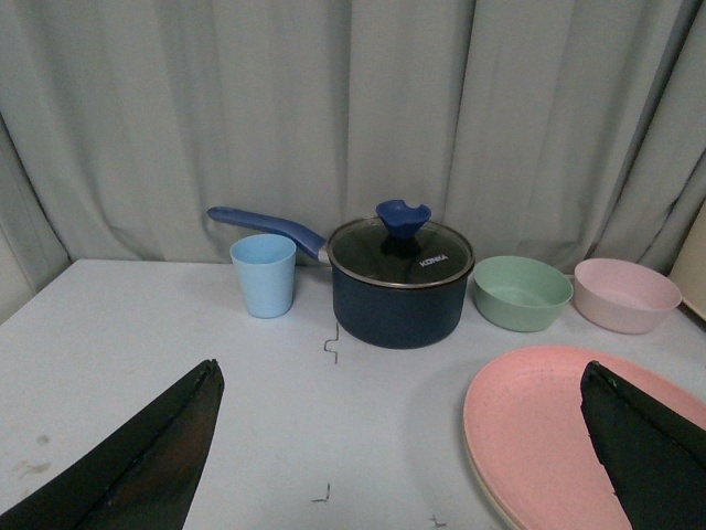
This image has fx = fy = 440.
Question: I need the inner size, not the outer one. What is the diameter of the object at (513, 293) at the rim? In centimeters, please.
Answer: 11.4 centimeters

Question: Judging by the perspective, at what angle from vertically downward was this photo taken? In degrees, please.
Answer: 61 degrees

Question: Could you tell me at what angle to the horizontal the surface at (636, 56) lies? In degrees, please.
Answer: 88 degrees

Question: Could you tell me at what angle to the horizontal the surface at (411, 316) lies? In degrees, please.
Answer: 84 degrees

